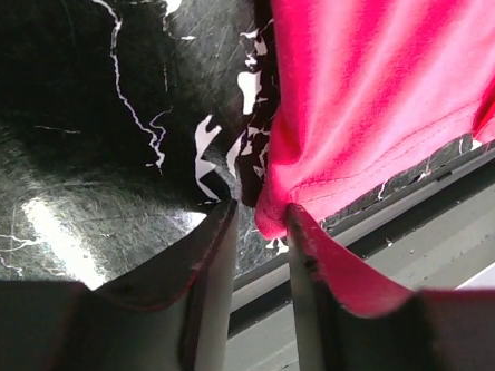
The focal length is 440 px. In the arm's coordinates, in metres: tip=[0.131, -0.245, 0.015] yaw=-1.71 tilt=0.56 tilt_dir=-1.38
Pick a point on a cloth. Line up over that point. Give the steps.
Cloth: pixel (445, 11)
Where the gripper would land: (259, 211)
Gap right in the picture ≈ 0.064 m
Gap up in the picture ≈ 0.060 m
Picture right, in the arm's axes = (cos(yaw), sin(yaw)) = (cos(-1.71), sin(-1.71)) = (-0.139, -0.990)
Picture up, in the arm's axes = (-sin(yaw), cos(yaw)) = (0.990, -0.139)
Move = gap right * picture right + gap up * picture up = 0.064 * (-0.139, -0.990) + 0.060 * (0.990, -0.139) = (0.051, -0.072) m
Target = tip + move = (0.131, -0.245) + (0.051, -0.072) = (0.182, -0.317) m
Distance to move = sqrt(0.051^2 + (-0.072)^2) = 0.088 m
Lined up before moving (within 0.02 m)? 0.088 >= 0.02, so no
